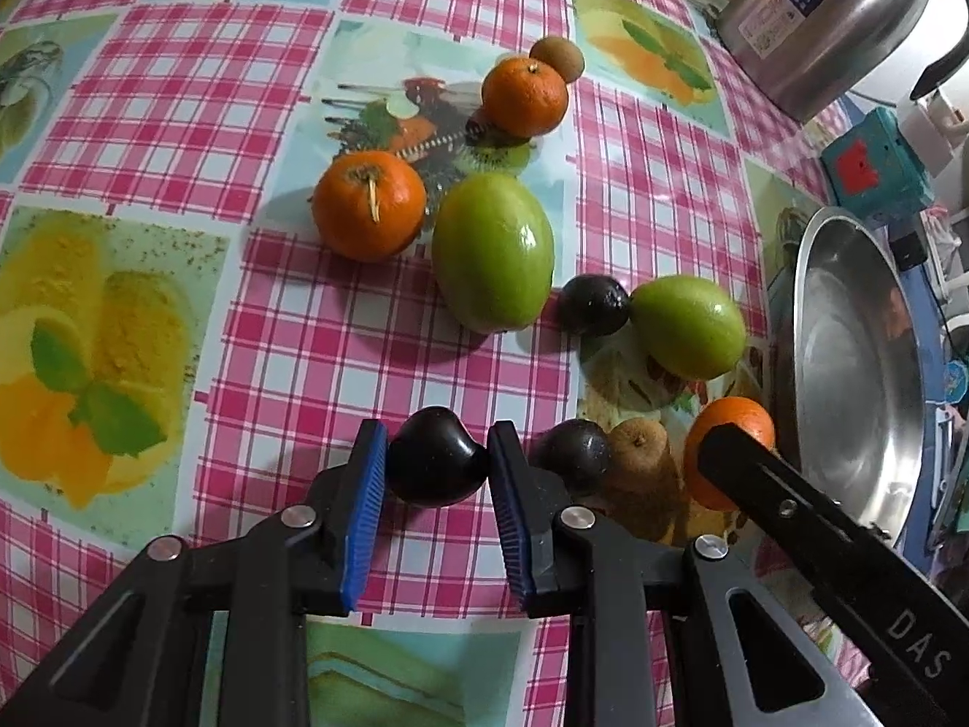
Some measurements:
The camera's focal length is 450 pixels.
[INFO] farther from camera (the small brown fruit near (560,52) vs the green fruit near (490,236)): The small brown fruit
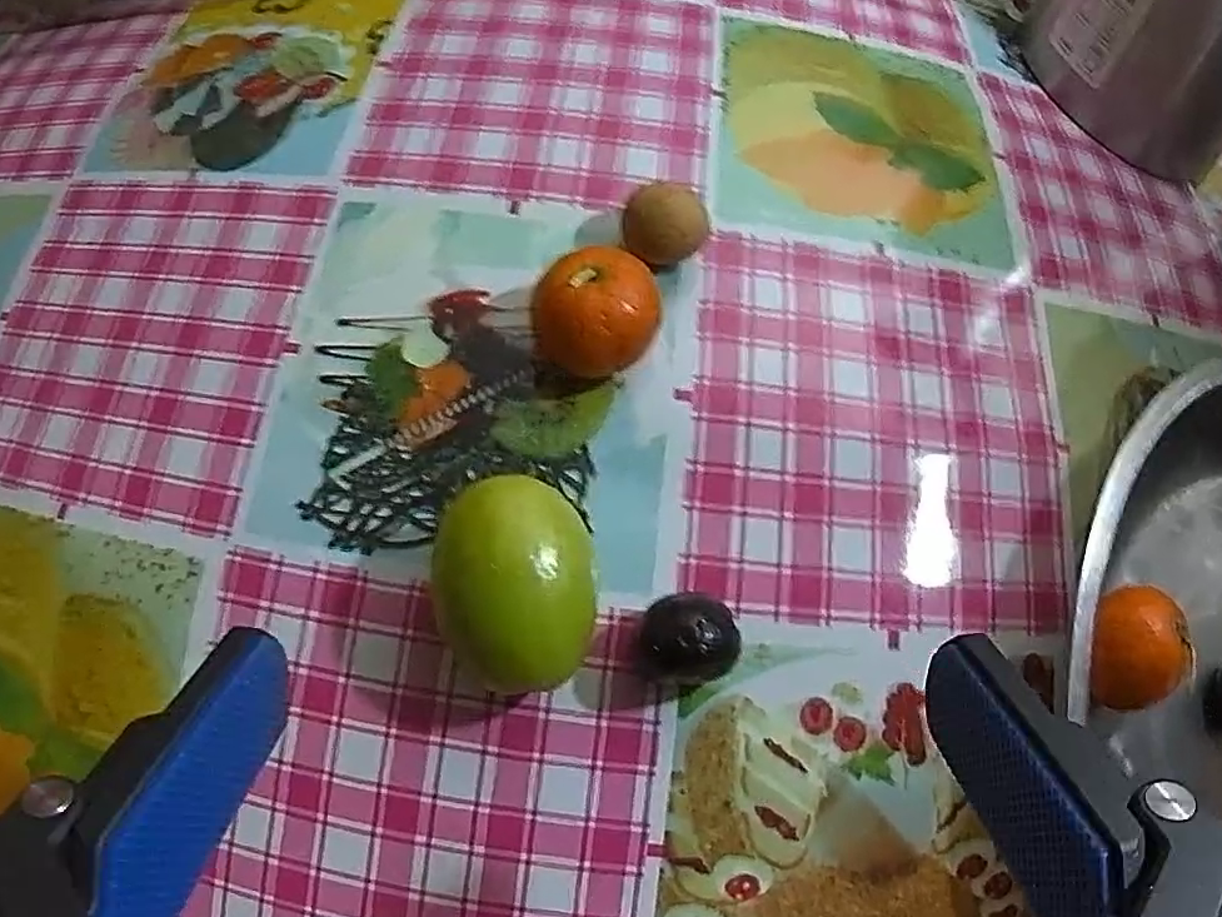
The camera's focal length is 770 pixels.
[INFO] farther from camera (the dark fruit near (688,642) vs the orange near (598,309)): The orange
